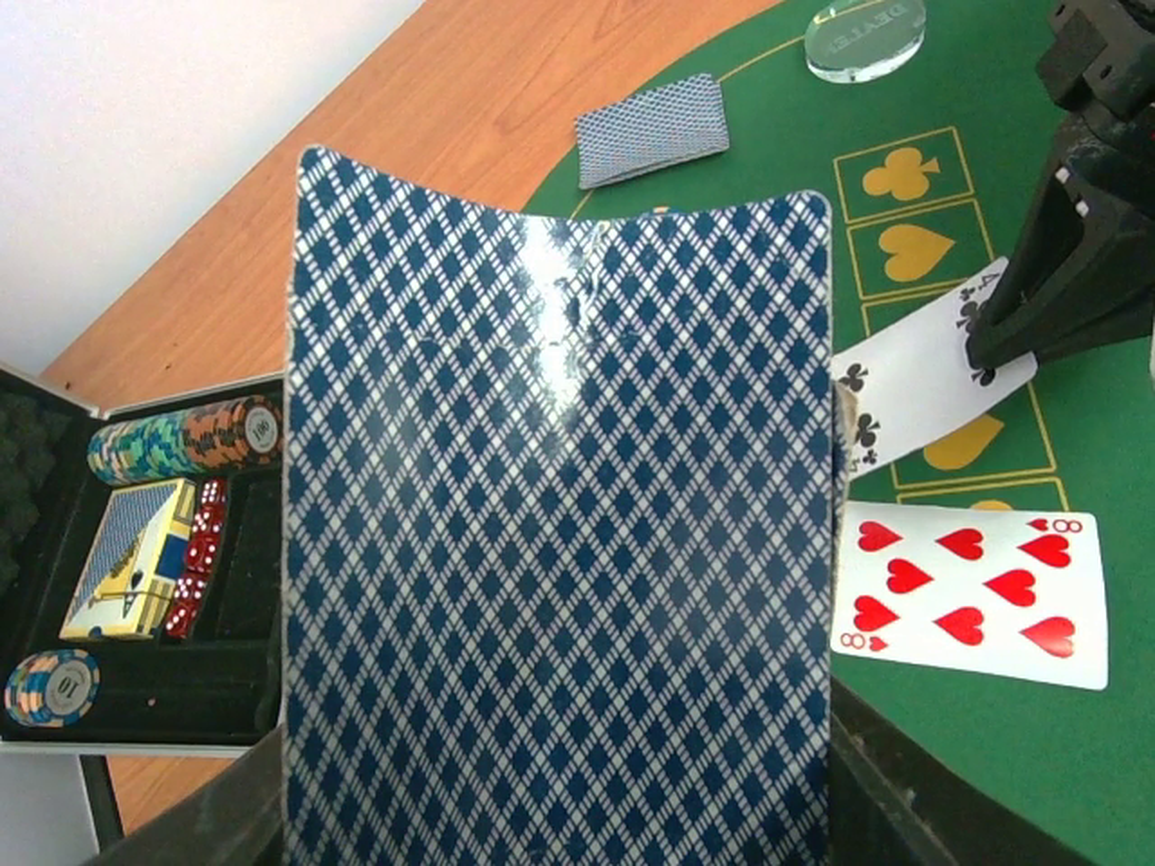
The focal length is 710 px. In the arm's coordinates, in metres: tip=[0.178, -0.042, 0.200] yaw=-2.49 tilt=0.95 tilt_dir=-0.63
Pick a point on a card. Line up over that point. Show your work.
Card: at (944, 587)
Where the gripper would land: (581, 693)
Error right in the image ~ 0.065 m
Error up in the image ~ 0.052 m
Image right, in the arm's axes = (cos(yaw), sin(yaw)) = (cos(-2.49), sin(-2.49)) = (-0.795, -0.606)
Image up, in the arm's axes = (-sin(yaw), cos(yaw)) = (0.606, -0.795)
Move = error right * image right + error up * image up = 0.065 * (-0.795, -0.606) + 0.052 * (0.606, -0.795) = (-0.020, -0.081) m
New position = tip + move = (0.178, -0.042) + (-0.020, -0.081) = (0.158, -0.123) m
Distance to move = sqrt((-0.020)**2 + (-0.081)**2) = 0.083 m
Already lined up (within 0.02 m)? 0.083 >= 0.02, so no
